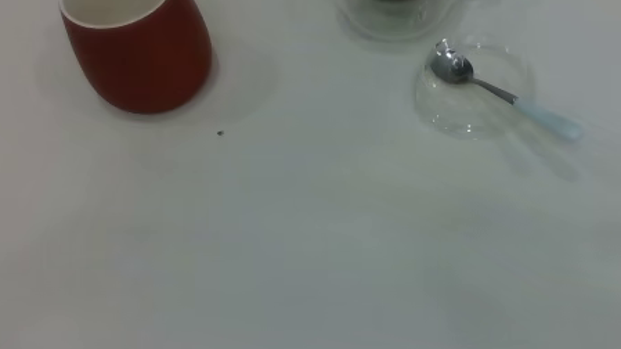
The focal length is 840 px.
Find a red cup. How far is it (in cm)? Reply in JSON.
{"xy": [133, 20], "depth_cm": 54.5}
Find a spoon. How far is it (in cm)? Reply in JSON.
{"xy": [450, 67], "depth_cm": 59.5}
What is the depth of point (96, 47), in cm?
55.2
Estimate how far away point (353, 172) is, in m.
0.565
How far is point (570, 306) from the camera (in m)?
0.499
